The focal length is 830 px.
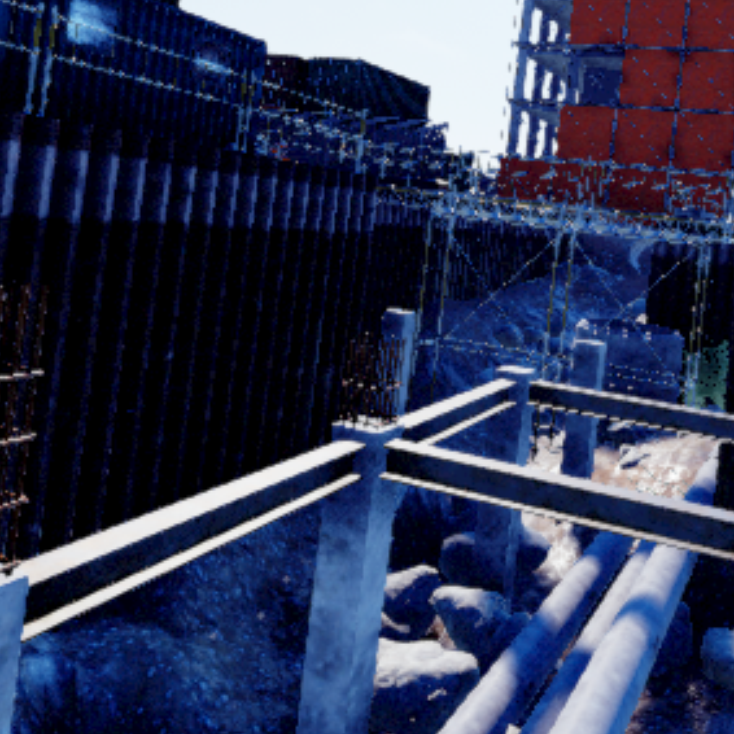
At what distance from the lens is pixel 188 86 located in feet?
52.9

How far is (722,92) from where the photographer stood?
47.3m

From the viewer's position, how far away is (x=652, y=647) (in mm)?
10978

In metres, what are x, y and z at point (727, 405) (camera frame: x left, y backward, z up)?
(-6.78, -15.02, -0.76)

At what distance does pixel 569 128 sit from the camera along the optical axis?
173 feet

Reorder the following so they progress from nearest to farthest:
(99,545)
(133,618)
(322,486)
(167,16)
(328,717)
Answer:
(99,545) → (322,486) → (328,717) → (133,618) → (167,16)

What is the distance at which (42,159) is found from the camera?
1104cm

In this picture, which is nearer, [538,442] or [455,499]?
[455,499]

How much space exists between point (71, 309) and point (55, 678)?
4512mm

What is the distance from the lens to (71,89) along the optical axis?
46.1 feet

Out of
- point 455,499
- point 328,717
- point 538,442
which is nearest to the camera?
point 328,717

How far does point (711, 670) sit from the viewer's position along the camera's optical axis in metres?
13.6

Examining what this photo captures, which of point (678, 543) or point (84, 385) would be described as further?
point (84, 385)

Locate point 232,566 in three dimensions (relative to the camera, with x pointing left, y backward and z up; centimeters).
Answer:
(196, -1494, -301)

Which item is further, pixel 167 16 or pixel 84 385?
pixel 167 16

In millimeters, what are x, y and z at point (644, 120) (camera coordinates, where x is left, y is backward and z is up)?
(-18025, -50117, 15952)

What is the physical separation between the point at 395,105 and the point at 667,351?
17.8 metres

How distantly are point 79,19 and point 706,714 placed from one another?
48.4 feet

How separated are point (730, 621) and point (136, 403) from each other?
34.0 ft

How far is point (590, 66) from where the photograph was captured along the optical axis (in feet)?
186

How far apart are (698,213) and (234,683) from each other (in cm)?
2091

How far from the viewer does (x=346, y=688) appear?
1048 cm

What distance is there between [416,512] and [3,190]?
1020 cm
